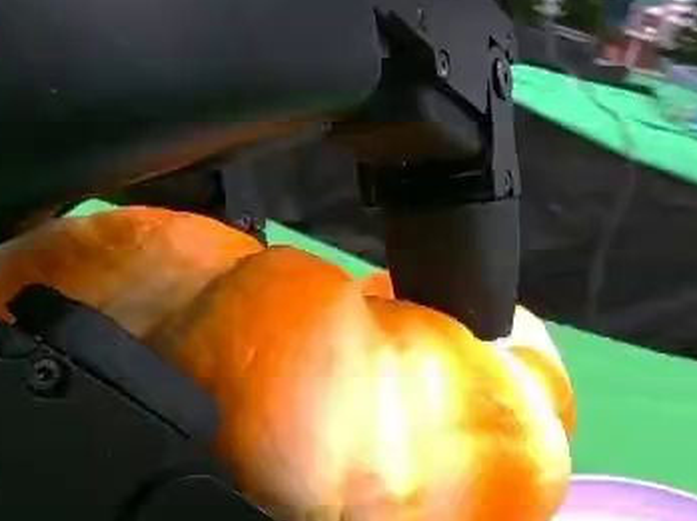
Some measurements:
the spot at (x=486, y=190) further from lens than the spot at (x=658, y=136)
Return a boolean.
false

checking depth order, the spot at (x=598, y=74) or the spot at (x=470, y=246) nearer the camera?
spot at (x=470, y=246)

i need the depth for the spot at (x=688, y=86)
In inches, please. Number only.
55.0

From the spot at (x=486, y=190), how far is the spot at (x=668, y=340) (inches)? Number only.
35.8

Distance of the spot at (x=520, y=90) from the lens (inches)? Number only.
38.1

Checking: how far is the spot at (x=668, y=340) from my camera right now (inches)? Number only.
37.7

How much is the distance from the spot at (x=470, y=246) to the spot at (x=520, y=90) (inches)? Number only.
34.5

